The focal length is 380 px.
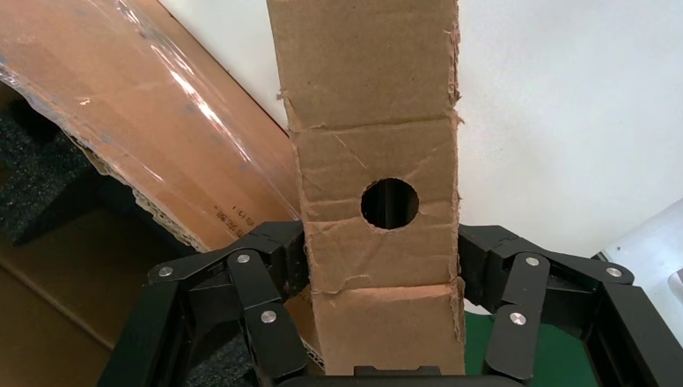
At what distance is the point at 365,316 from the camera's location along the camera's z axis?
5.21 inches

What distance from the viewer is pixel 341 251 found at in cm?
12.8

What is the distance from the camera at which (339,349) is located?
136 millimetres

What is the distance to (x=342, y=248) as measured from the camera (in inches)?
5.04

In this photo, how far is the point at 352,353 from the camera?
13.6cm

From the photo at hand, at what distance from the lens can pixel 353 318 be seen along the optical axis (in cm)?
13.3

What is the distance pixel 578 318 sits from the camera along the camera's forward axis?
110 mm

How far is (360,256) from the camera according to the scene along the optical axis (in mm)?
129
